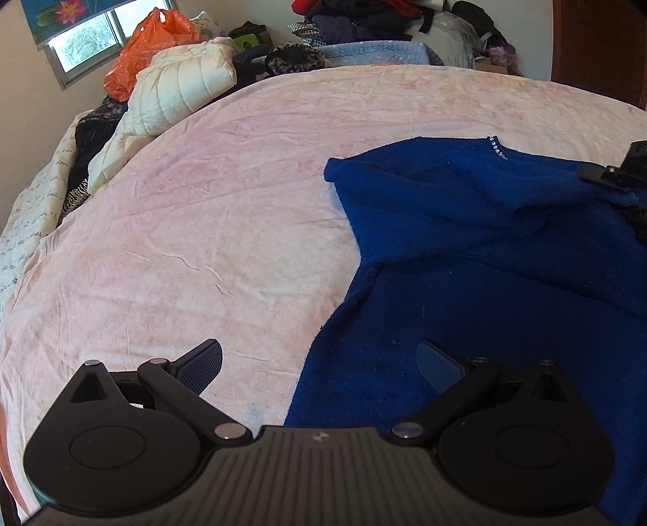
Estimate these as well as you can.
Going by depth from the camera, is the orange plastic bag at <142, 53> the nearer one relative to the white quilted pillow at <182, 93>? Nope
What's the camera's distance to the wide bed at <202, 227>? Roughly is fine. 296 mm
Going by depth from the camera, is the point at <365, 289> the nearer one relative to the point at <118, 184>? Yep
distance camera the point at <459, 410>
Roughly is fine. 66 mm
